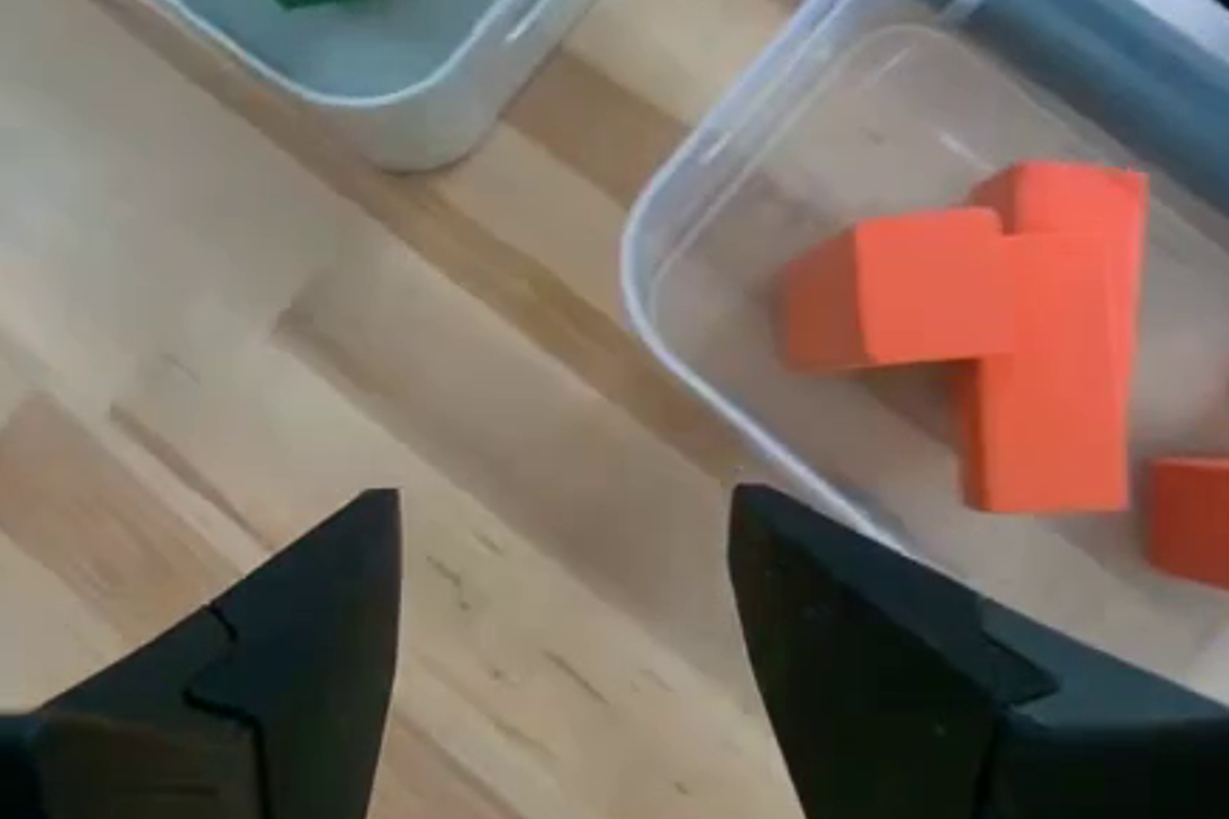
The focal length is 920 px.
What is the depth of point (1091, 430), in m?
0.19
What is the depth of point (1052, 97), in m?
0.25
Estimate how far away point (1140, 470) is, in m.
0.24
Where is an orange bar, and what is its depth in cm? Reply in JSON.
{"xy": [1041, 393], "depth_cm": 19.5}
